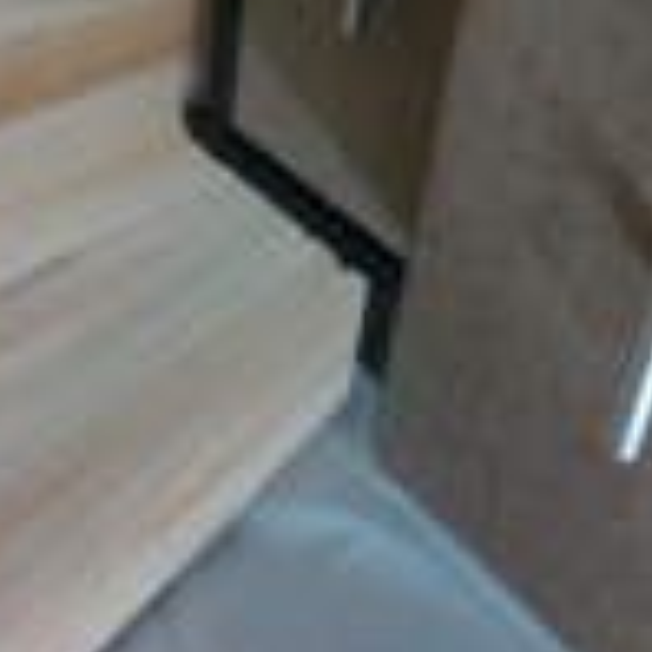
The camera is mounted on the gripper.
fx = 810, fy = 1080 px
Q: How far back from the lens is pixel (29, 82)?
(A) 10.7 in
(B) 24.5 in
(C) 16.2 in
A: C
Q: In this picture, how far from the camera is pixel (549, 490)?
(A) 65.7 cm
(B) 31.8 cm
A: B
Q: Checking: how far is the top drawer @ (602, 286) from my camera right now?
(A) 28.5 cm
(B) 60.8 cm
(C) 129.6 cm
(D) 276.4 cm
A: A
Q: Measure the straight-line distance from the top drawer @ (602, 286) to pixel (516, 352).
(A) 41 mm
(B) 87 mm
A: A
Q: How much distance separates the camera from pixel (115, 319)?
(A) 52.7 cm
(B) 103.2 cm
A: A
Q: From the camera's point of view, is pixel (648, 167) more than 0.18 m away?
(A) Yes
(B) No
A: A
